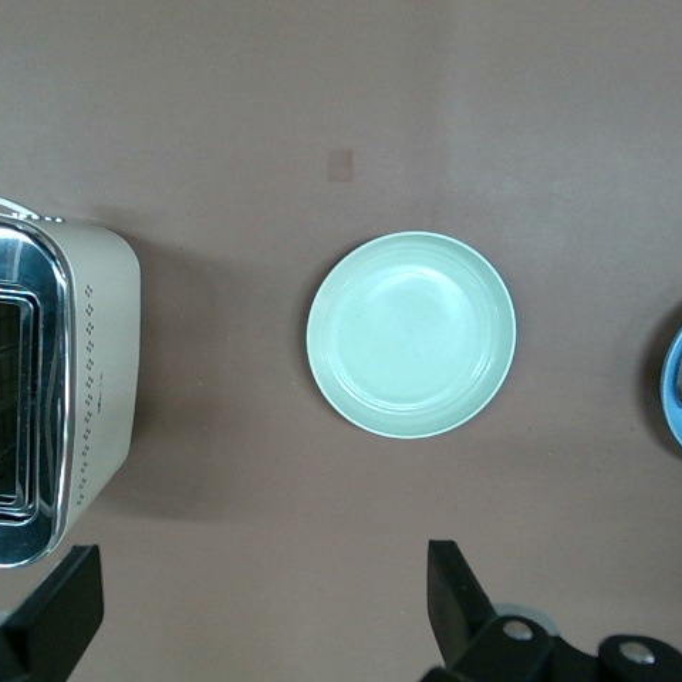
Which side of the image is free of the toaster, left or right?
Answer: Right
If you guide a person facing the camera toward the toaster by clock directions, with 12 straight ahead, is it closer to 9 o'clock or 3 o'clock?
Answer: 3 o'clock
